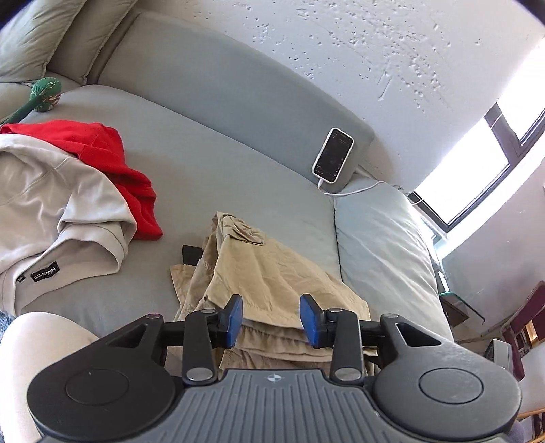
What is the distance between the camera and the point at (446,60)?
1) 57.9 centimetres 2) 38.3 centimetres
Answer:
1
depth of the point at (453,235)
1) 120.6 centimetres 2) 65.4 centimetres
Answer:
1
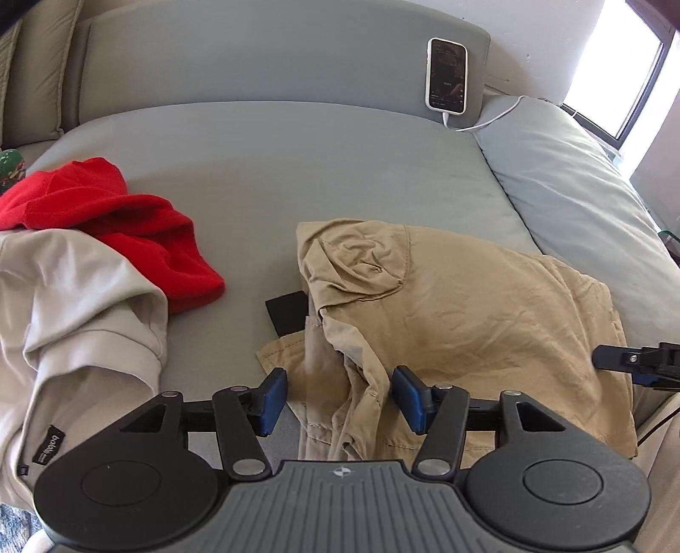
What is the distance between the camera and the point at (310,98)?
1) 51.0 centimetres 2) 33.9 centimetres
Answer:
1
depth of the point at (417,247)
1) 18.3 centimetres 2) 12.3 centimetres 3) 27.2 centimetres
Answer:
1
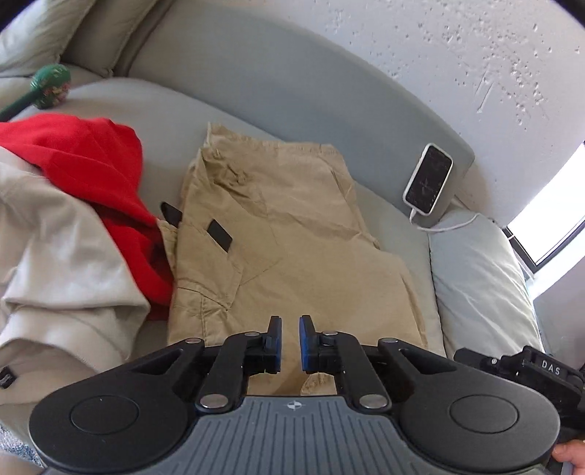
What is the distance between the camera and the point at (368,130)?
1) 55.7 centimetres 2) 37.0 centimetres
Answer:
1
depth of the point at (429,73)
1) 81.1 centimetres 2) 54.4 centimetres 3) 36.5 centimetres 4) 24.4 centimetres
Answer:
2
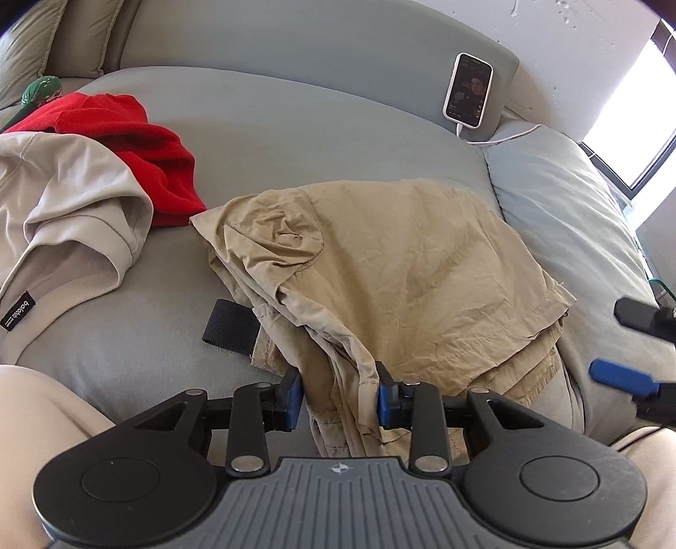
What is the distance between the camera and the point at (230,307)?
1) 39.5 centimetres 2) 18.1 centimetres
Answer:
2
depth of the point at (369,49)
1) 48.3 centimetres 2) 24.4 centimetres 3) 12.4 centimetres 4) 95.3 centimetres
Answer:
1
